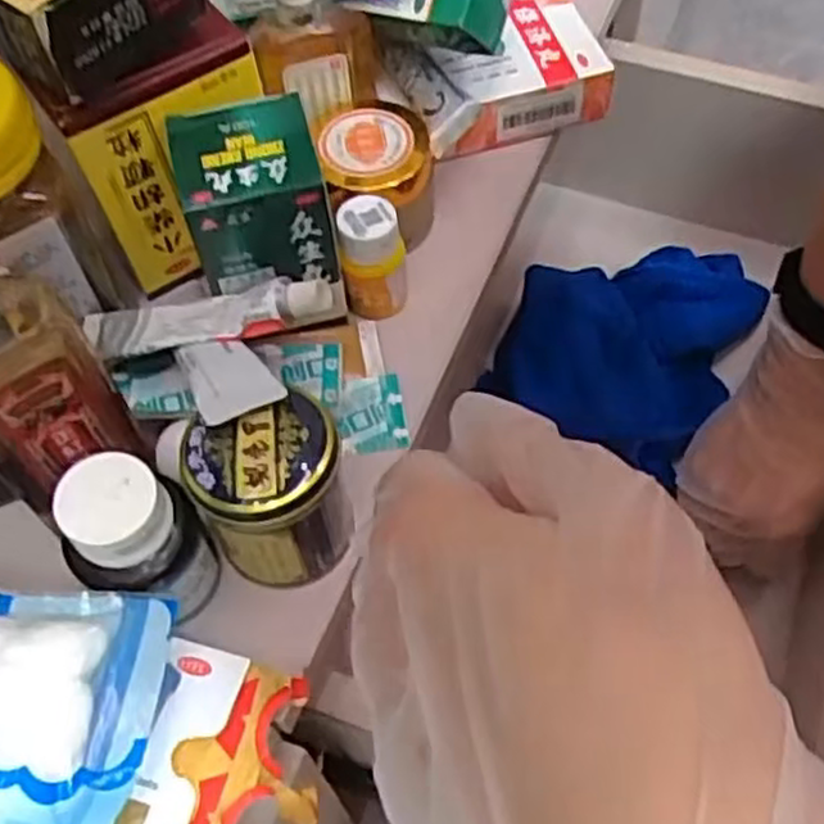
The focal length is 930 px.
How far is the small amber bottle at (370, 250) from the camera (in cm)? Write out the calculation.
Endpoints: (360, 195), (382, 320)
True size ≈ 5.3 cm
Apparent size = √((382 − 360)² + (320 − 195)²) = 127 px
Distance from the camera = focal length × true size ÷ apparent size = 930 × 5.3 ÷ 127 = 38.8 cm
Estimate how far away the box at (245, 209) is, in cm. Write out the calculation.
Endpoints: (265, 96), (312, 324)
True size ≈ 9.1 cm
Apparent size = √((312 − 265)² + (324 − 96)²) = 233 px
Distance from the camera = focal length × true size ÷ apparent size = 930 × 9.1 ÷ 233 = 36.3 cm
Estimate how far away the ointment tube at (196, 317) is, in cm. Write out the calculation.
Endpoints: (90, 342), (339, 294)
True size ≈ 9.6 cm
Apparent size = √((339 − 90)² + (342 − 294)²) = 254 px
Distance from the camera = focal length × true size ÷ apparent size = 930 × 9.6 ÷ 254 = 35.1 cm
